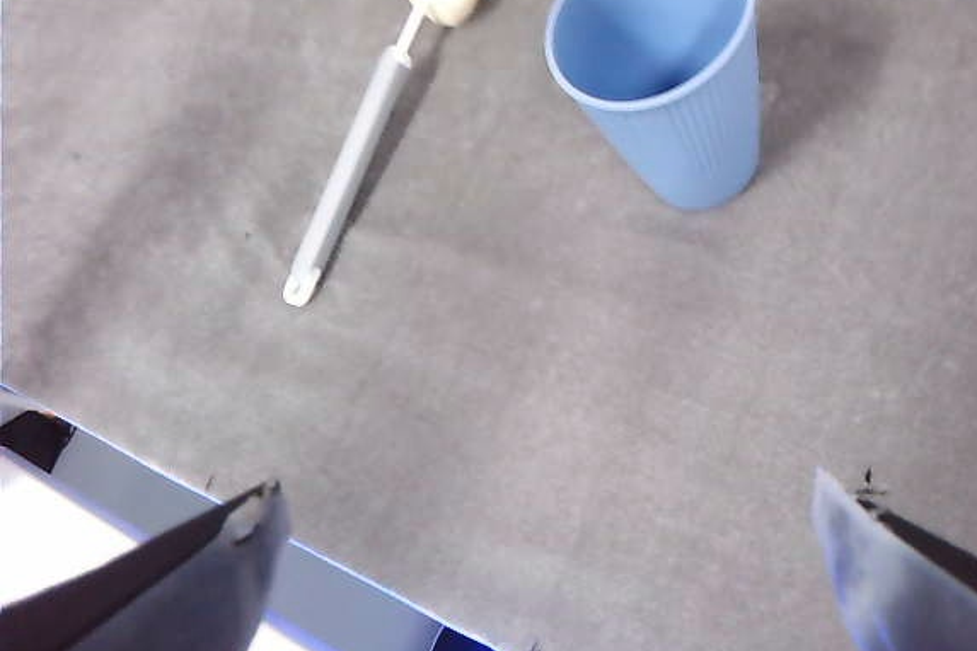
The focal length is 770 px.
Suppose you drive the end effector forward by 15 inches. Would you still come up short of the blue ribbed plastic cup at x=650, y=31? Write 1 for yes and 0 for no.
0

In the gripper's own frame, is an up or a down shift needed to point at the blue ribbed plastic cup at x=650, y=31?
up

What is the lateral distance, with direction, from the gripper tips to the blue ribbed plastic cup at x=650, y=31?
right by 4.2 centimeters

